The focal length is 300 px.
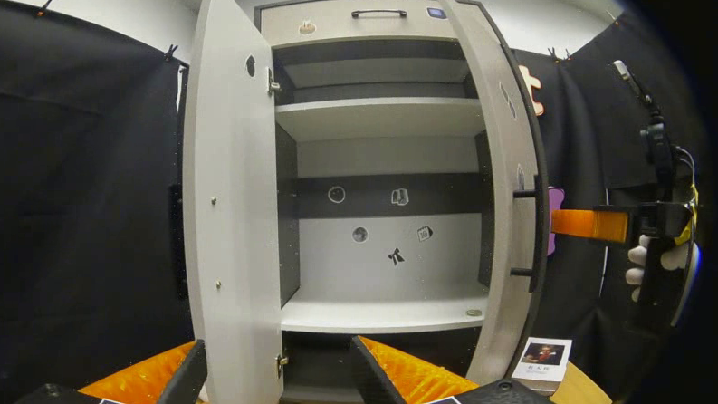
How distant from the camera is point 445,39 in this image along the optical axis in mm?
470

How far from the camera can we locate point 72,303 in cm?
47.4

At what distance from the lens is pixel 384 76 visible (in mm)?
666

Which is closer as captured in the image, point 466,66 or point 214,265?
point 214,265

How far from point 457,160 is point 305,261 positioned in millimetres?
494

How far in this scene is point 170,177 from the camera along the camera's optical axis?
3.041 feet

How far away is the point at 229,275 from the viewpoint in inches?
10.90

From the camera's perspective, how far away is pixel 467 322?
17.68 inches

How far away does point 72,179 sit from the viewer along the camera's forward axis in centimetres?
51.7

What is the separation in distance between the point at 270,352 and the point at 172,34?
1882 millimetres

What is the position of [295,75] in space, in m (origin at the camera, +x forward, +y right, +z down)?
(0.621, -0.132, -0.345)

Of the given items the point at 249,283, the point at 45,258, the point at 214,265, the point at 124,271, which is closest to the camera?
the point at 214,265

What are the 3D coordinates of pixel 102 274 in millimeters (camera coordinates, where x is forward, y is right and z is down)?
(604, -773, 258)

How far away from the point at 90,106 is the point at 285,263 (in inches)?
32.16

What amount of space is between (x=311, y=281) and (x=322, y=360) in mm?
237

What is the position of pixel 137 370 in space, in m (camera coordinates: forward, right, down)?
(0.077, -0.090, 0.085)

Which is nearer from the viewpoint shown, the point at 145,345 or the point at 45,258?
the point at 45,258

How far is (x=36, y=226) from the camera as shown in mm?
390

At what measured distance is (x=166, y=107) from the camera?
2.941 ft

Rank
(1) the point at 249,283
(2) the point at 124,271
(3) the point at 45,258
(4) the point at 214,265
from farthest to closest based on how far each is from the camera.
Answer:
1. (2) the point at 124,271
2. (3) the point at 45,258
3. (1) the point at 249,283
4. (4) the point at 214,265

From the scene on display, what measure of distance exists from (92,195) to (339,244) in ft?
2.48

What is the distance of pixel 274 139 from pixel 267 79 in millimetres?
121

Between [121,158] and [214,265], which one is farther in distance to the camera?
[121,158]
